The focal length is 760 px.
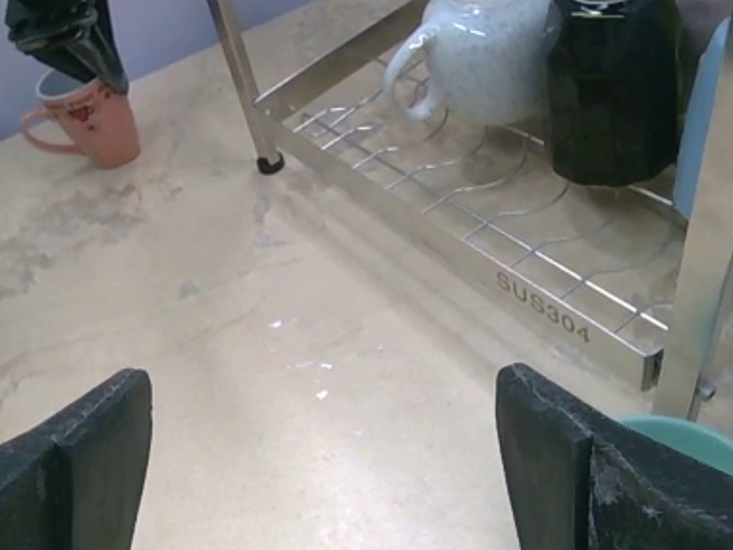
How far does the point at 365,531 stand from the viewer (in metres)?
0.407

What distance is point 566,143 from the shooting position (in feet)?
1.576

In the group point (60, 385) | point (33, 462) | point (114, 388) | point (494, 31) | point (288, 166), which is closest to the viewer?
point (33, 462)

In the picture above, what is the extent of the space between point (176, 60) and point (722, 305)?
2.206ft

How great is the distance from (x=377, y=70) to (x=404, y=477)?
415mm

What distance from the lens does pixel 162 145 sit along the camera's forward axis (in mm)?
702

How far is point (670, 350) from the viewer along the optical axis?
35.3cm

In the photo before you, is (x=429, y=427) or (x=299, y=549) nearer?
(x=299, y=549)

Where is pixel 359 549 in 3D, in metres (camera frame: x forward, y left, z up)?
(0.400, 0.004, -0.146)

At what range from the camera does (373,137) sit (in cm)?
64.2

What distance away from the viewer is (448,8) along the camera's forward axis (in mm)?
508

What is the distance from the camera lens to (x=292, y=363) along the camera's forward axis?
49.6 centimetres

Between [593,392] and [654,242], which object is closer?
[593,392]

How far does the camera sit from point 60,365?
1.765 ft

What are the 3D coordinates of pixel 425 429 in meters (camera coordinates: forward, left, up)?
(0.443, -0.034, -0.090)

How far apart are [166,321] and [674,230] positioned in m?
0.355

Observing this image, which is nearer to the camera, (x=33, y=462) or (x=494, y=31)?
(x=33, y=462)

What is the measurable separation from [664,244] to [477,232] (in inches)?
4.83

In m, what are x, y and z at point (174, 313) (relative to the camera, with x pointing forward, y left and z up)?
(0.550, 0.141, -0.028)

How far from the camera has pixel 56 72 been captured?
0.656 m

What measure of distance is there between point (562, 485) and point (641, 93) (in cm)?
37.7

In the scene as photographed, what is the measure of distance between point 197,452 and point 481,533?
180 millimetres

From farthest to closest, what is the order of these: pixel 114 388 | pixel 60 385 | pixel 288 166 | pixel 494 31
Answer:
pixel 288 166
pixel 60 385
pixel 494 31
pixel 114 388
